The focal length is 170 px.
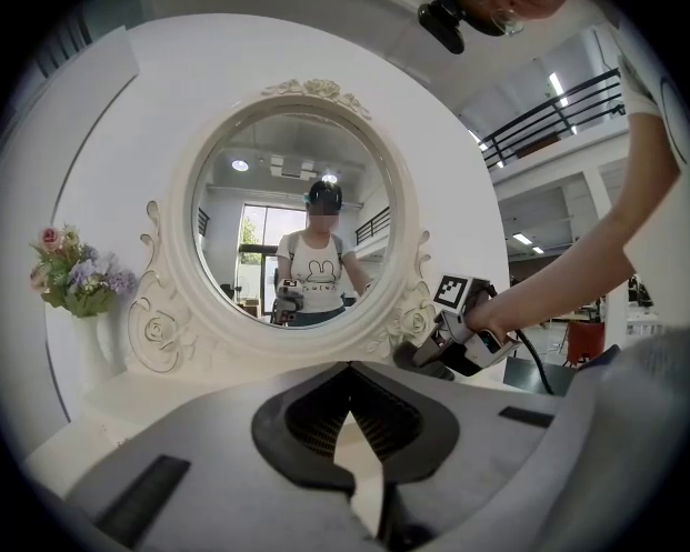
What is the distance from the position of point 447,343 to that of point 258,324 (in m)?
0.317

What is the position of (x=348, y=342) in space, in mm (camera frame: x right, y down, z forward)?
(6, 126, 303)

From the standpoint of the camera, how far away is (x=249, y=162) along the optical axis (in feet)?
1.008

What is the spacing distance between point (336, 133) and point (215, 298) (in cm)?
50.8

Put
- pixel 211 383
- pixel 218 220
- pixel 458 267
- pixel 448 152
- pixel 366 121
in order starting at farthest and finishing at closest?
pixel 448 152
pixel 458 267
pixel 366 121
pixel 218 220
pixel 211 383

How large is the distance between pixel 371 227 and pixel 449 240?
263mm

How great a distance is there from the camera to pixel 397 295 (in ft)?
1.146

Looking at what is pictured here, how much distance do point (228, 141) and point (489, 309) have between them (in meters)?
0.608

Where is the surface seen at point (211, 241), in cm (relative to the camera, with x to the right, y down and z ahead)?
(-25.2, -6.5, 26.6)

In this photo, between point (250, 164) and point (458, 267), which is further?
point (458, 267)

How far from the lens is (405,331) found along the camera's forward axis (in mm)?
354

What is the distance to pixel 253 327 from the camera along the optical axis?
0.256 m

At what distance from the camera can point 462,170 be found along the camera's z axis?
579 millimetres

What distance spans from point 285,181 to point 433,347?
1.474 ft

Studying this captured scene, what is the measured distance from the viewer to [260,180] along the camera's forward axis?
31.8 centimetres

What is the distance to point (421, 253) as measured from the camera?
38.8cm

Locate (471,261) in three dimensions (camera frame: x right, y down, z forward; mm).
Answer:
(447, -51, 506)

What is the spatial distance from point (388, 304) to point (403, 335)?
88 mm

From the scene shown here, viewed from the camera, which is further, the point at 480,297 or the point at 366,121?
the point at 366,121

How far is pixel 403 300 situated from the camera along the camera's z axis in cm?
36.3

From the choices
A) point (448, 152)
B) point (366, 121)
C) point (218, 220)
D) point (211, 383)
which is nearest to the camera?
point (211, 383)

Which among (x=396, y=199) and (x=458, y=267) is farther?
(x=458, y=267)

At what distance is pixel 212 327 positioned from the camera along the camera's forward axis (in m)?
0.225
